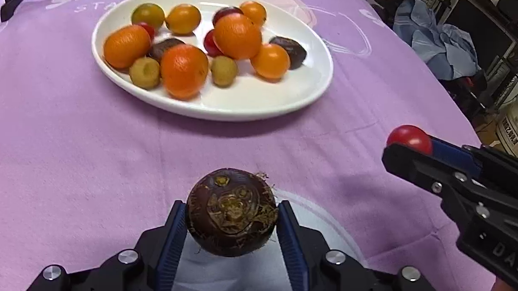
The z-distance from the camera to the dark brown round fruit at (231, 212) is 10.5cm.
The z-distance from the camera to the purple tablecloth at (23, 141) is 16.6cm.
A grasp on the dark brown round fruit at (231, 212) requires a jaw opening of about 4.0cm.
The white plate at (319, 86) appears at a camera distance of 22.6cm.
Looking through the camera, the oranges at (184, 71) is about 19.0cm away.
